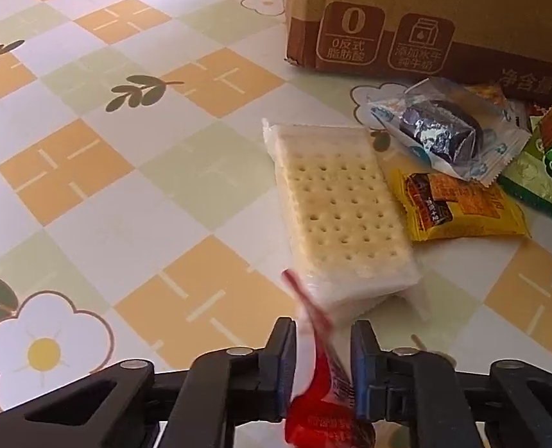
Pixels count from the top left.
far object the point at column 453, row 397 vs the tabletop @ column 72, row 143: the tabletop @ column 72, row 143
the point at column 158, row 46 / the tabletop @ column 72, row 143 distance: 10.0 centimetres
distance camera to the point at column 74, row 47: 29.2 centimetres
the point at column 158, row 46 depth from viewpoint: 29.8 centimetres
